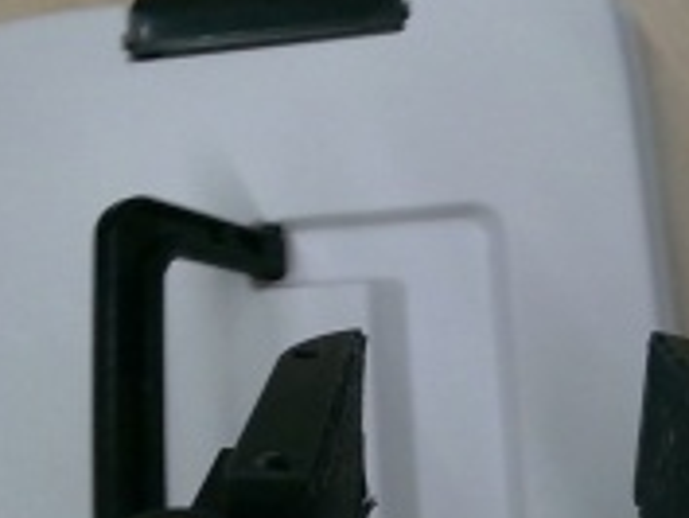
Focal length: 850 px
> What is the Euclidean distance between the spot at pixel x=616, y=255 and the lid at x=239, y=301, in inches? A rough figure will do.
about 3in
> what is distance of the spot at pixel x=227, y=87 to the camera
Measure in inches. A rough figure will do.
about 8in
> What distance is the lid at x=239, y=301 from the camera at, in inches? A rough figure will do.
about 8in
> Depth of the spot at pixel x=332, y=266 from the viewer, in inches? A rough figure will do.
about 8in
